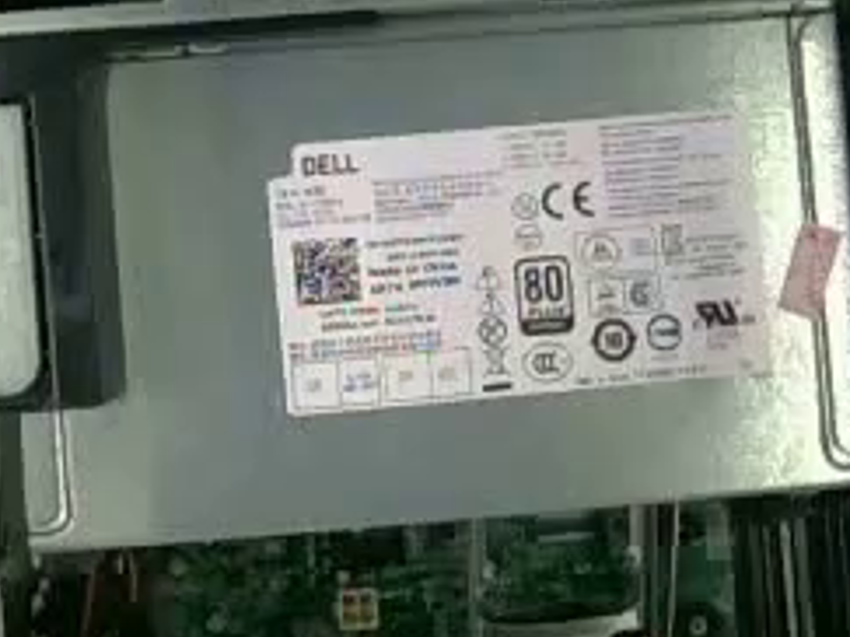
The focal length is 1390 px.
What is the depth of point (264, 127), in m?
0.220
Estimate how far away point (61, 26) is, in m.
0.211
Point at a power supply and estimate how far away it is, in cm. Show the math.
Position in the image: (431, 285)
Opposite edges: (405, 19), (445, 515)
Size in the image = sqrt((445 - 405)**2 + (515 - 19)**2) = 498 px
Physical size ~ 7.8 cm
Distance = focal length * physical size / size in the image = 1390 * 7.8 / 498 = 21.8 cm
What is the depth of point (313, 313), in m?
0.219
